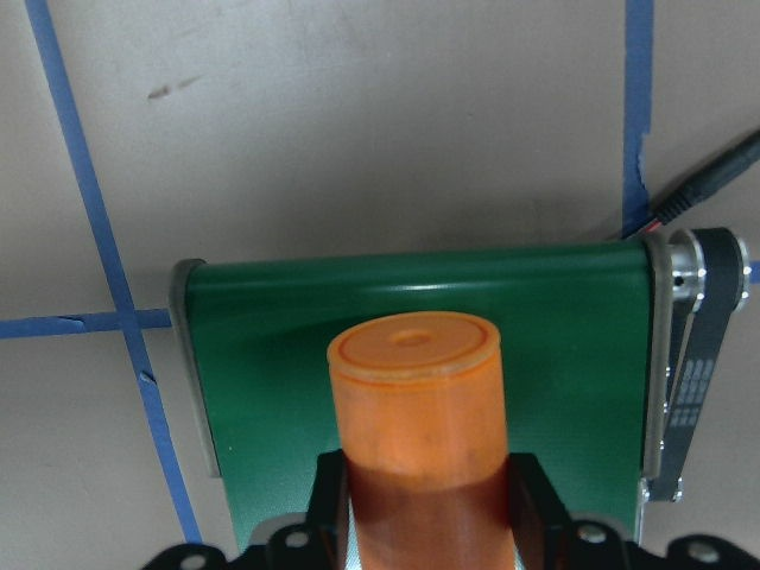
hand-frame displacement to the orange cylinder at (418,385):
0 cm left / 4 cm up / 3 cm back.
